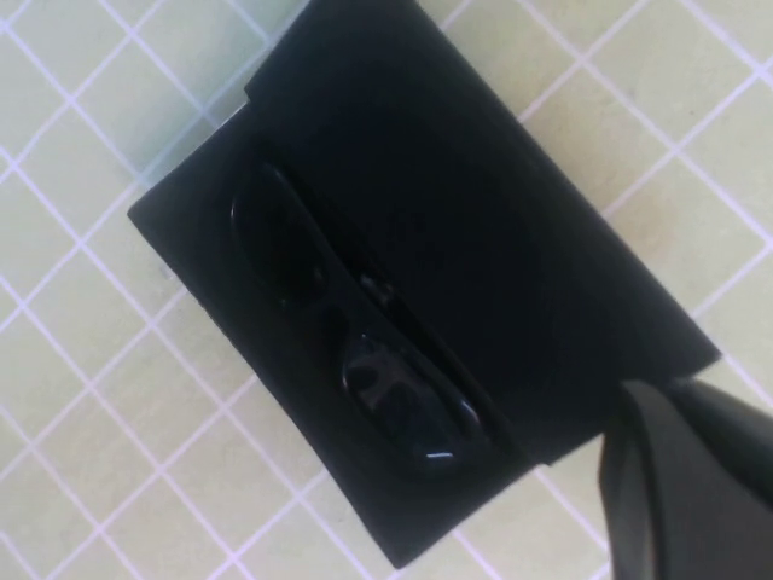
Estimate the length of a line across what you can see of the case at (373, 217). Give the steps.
Actual size ≈ 16.8 cm
Endpoints: (260, 68), (556, 458)
Size in the image = √((556 − 260)² + (458 − 68)²) = 490 px
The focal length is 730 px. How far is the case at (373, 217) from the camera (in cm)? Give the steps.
Distance = focal length × actual size ÷ size in the image = 730 × 16.8 ÷ 490 = 25.0 cm
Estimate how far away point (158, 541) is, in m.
0.310
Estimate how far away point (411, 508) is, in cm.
25.2
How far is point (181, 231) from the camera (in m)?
0.270
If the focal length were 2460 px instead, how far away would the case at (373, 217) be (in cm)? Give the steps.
Distance = focal length × actual size ÷ size in the image = 2460 × 16.8 ÷ 490 = 84.3 cm
